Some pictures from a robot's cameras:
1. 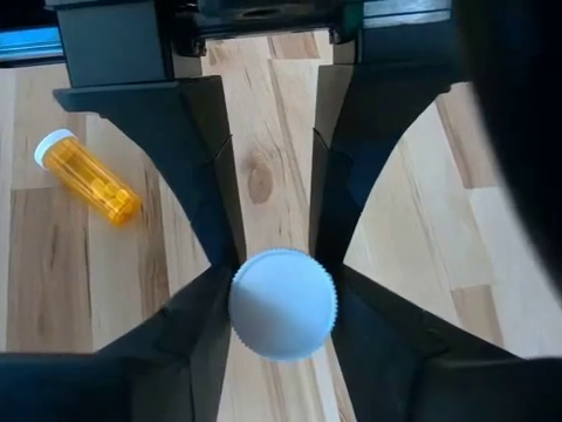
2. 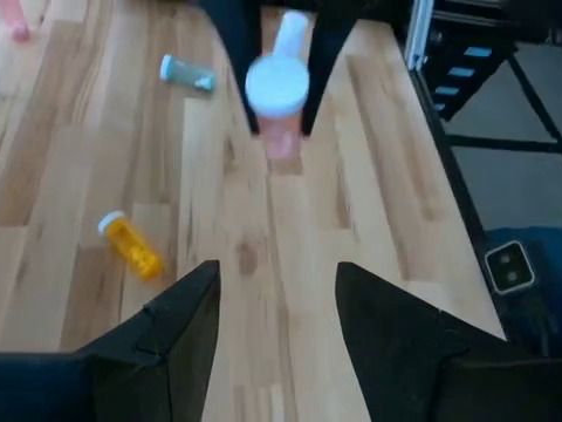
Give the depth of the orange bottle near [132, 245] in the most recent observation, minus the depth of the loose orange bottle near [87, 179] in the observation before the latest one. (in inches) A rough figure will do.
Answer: 4 inches.
